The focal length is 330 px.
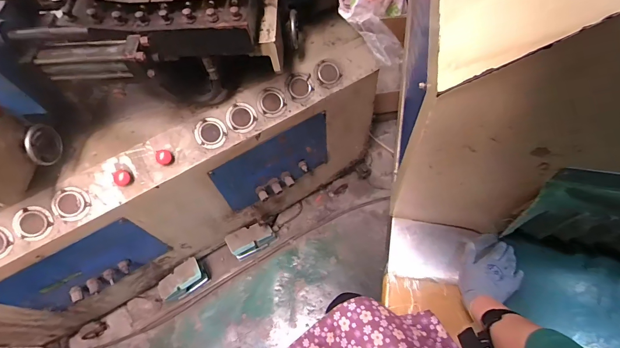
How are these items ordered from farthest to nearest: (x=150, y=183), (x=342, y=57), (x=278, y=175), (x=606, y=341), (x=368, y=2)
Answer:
(x=368, y=2) → (x=278, y=175) → (x=342, y=57) → (x=150, y=183) → (x=606, y=341)

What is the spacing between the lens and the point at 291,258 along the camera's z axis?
1507 mm

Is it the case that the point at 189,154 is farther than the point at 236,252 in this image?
No

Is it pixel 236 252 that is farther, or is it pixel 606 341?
pixel 236 252

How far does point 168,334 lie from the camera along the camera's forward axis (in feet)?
4.75

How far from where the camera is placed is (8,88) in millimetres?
677

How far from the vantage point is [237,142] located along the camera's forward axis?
3.206 ft

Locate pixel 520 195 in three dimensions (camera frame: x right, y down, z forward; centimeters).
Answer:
(39.2, 4.1, 61.2)

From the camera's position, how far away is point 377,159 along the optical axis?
1.75 metres

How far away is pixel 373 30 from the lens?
165.9cm

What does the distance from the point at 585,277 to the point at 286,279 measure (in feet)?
3.49

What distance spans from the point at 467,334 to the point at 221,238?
40.83 inches

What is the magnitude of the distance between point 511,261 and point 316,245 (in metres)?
0.92

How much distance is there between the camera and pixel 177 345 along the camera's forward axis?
4.415 feet

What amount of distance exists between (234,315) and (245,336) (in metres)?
0.11

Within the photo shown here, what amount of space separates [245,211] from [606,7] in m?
1.24

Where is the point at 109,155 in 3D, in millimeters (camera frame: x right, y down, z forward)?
(-556, -51, 913)

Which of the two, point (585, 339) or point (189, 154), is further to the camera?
point (189, 154)

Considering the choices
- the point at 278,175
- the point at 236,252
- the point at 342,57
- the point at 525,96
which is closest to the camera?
the point at 525,96

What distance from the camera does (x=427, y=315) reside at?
0.66 metres

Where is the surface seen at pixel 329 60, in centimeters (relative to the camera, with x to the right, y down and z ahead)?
(6.3, -36.7, 106.1)

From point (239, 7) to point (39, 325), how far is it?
1320 millimetres

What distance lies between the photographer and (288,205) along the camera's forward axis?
154.2 centimetres
